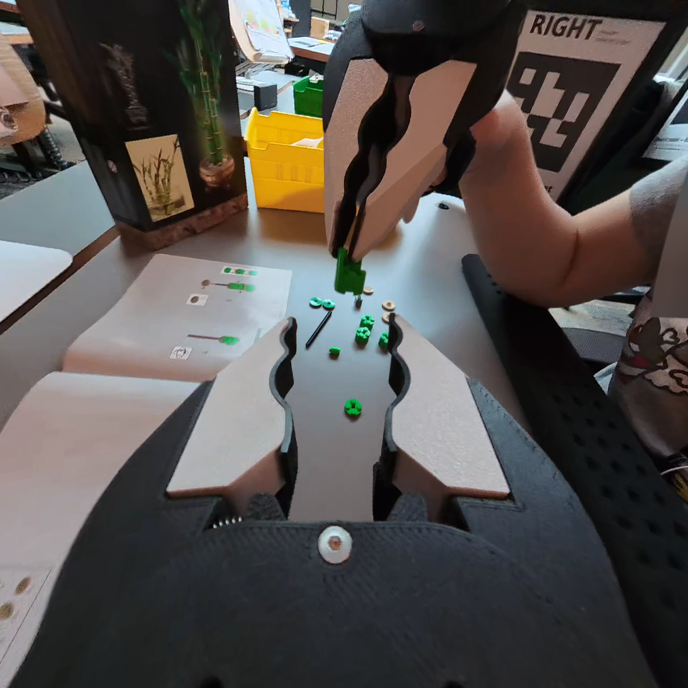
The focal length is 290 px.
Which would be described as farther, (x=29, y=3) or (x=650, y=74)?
(x=650, y=74)

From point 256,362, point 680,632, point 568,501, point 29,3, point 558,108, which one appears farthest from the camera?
point 558,108

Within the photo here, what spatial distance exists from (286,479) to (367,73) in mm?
188

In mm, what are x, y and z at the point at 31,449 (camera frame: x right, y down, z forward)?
(-215, 73, 199)

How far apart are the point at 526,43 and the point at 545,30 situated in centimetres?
2.6

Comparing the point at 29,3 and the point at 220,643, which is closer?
the point at 220,643

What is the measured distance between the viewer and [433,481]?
6.4 centimetres

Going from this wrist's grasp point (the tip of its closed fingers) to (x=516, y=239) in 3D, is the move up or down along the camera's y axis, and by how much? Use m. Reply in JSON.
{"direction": "up", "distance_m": 0.097}

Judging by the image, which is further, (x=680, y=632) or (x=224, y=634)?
(x=680, y=632)

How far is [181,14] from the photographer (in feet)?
0.97

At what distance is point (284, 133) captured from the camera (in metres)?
0.59

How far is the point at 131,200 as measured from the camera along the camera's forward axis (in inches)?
13.04

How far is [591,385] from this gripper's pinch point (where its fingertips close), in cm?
31.5

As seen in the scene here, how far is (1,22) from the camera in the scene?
146.1 cm

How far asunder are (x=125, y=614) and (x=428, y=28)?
0.22 metres

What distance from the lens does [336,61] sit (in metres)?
0.15

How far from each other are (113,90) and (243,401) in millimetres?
370

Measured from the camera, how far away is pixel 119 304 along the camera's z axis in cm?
30.7

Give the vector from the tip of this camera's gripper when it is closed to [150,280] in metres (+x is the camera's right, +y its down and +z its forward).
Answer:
(-0.228, -0.061, 0.188)

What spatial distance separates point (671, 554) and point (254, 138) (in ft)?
2.44

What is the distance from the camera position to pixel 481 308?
394 millimetres

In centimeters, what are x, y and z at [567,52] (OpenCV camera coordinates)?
(35.6, -46.5, 46.0)

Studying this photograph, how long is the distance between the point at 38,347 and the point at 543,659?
375 millimetres

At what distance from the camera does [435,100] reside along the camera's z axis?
13.4 cm

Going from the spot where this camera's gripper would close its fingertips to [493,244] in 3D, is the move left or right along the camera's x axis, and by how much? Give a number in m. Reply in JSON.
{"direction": "right", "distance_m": 0.166}

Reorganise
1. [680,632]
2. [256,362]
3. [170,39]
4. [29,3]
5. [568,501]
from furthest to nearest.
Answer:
[170,39]
[29,3]
[680,632]
[256,362]
[568,501]

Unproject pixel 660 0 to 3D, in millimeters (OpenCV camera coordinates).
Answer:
(428, -465, 391)
